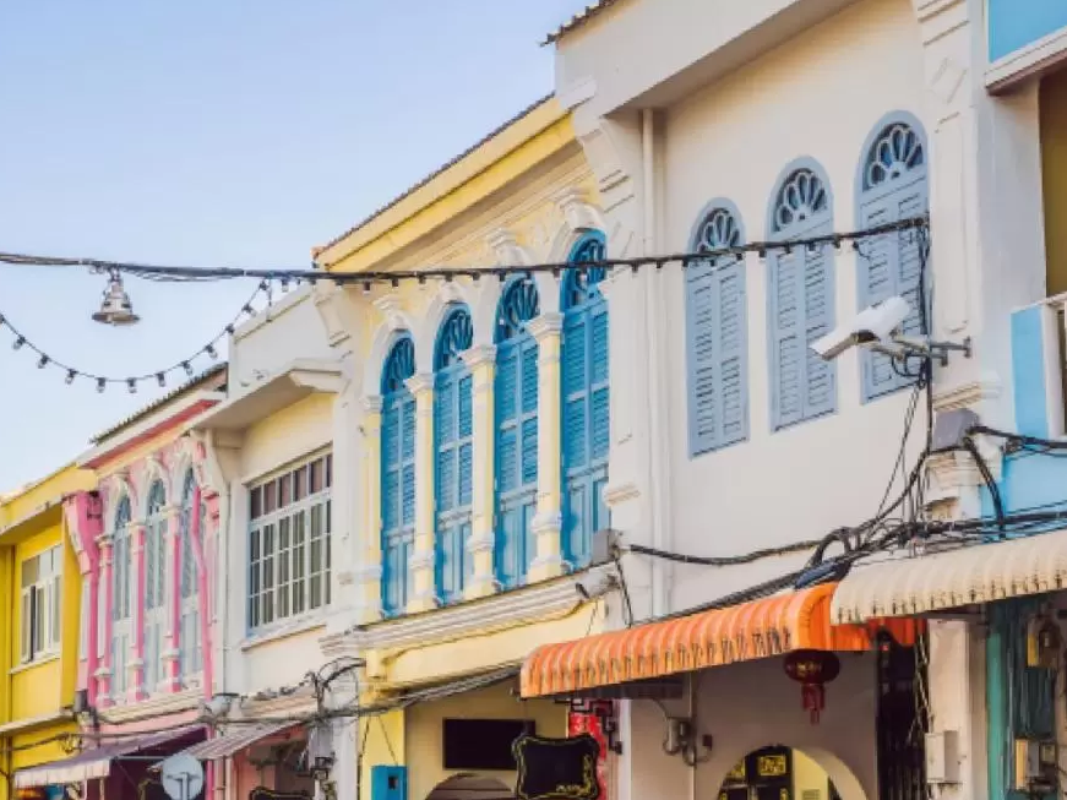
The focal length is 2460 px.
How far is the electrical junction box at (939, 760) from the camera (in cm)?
1380.5
